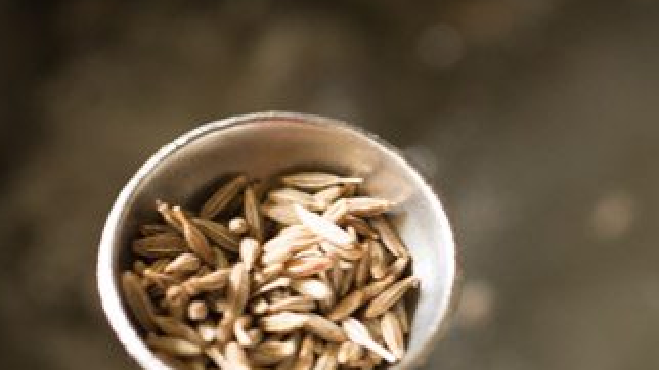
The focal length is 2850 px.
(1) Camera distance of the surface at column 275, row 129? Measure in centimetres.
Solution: Around 23.7 cm
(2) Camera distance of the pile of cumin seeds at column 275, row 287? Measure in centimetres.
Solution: Around 23.6 cm
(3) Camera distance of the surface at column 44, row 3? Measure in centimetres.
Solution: Around 30.8 cm
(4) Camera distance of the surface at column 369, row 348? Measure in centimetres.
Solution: Around 23.1 cm
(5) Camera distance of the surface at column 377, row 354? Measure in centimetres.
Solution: Around 23.0 cm
